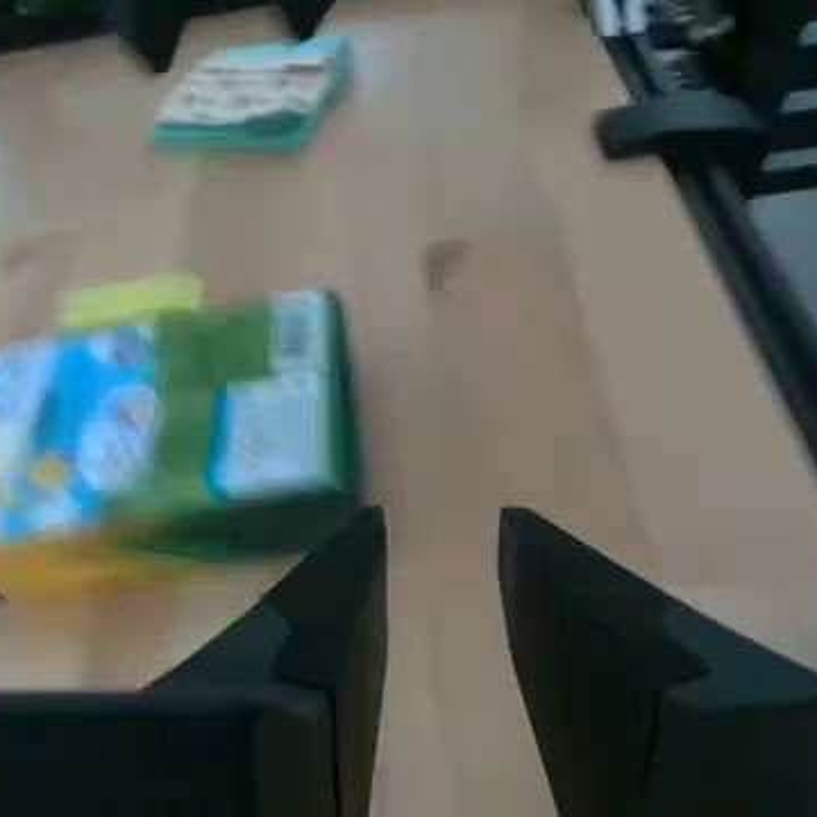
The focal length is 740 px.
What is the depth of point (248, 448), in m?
0.18
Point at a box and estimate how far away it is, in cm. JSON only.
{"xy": [157, 445], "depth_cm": 18.8}
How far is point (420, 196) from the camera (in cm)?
29.0
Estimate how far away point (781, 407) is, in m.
0.20
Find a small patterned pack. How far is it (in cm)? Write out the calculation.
Pixel: (253, 91)
Edge pixels: (158, 112), (343, 89)
Apparent span = √((343 - 158)² + (112 - 89)²) = 186 px
Real span ≈ 8.9 cm
Depth = focal length · real span / apparent span = 740 · 8.9 / 186 = 35.4 cm
